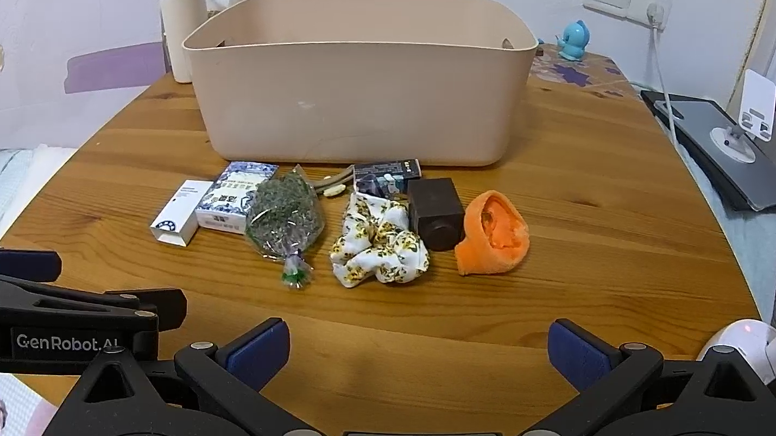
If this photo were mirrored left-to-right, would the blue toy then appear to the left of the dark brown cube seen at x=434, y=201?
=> yes
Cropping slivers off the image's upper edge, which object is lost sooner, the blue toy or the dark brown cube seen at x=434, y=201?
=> the blue toy
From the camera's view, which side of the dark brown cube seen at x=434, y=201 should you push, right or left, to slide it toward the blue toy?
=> left
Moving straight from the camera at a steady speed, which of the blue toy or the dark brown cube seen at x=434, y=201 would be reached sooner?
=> the dark brown cube
